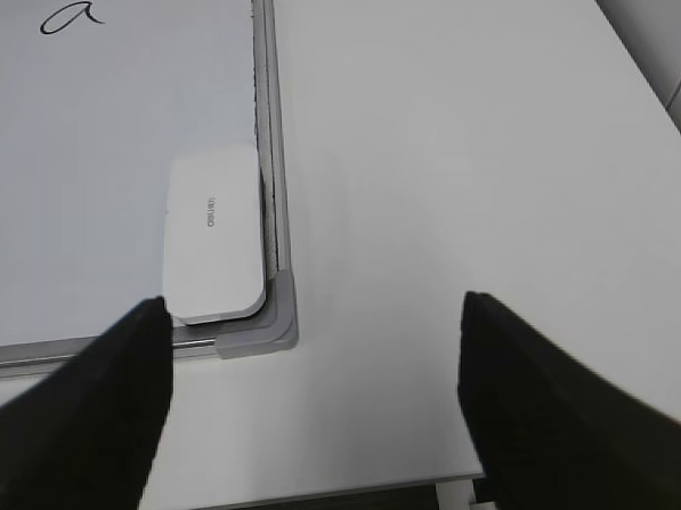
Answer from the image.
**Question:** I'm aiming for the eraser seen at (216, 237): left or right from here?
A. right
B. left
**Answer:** B

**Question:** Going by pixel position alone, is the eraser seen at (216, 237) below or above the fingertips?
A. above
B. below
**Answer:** A

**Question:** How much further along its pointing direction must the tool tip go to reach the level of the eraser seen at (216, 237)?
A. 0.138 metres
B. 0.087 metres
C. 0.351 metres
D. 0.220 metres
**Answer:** D

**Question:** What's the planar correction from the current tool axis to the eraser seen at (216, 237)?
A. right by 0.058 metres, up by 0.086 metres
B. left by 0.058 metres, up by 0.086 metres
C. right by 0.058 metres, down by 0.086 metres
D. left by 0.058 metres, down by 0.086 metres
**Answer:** D

